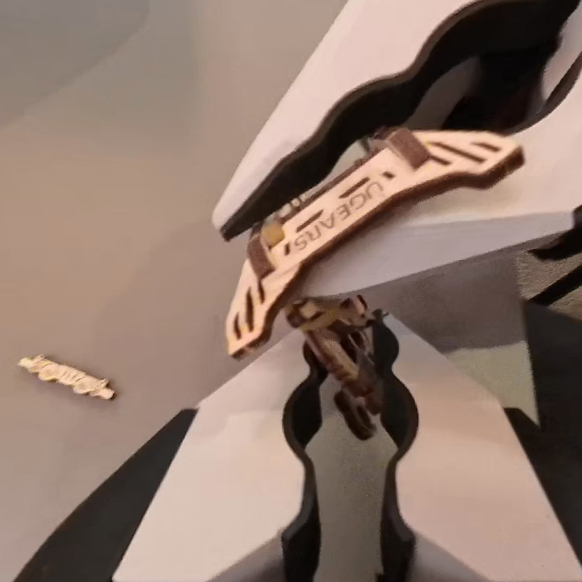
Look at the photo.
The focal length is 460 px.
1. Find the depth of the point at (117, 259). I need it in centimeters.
19.7
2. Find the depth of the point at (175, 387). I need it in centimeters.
17.7
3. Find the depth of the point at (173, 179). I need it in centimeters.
21.6
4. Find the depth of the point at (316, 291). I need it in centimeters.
9.6
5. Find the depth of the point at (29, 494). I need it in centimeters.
15.7
